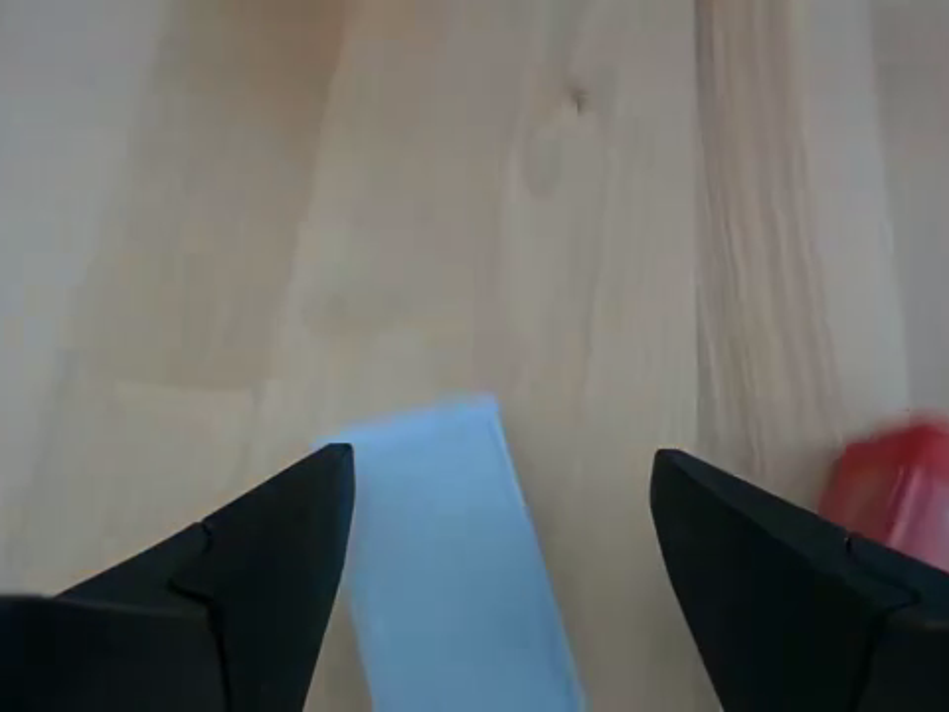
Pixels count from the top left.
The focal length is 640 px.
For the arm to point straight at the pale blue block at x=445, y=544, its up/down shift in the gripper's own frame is 2.1 centimetres down.
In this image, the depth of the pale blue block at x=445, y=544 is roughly 12.5 centimetres.
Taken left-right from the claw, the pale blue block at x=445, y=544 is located 0.9 centimetres to the left.
